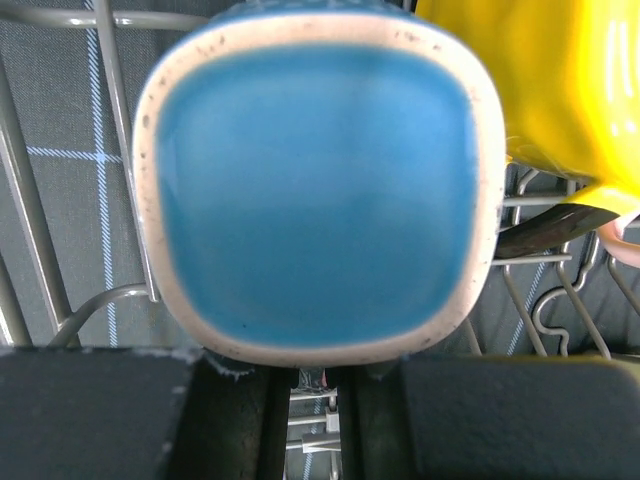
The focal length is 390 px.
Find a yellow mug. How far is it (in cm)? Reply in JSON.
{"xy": [561, 59], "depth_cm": 7.3}
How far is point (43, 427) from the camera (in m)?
0.030
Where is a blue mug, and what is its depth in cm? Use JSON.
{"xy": [318, 139], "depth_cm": 4.9}
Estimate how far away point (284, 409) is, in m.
0.077
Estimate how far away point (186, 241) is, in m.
0.054
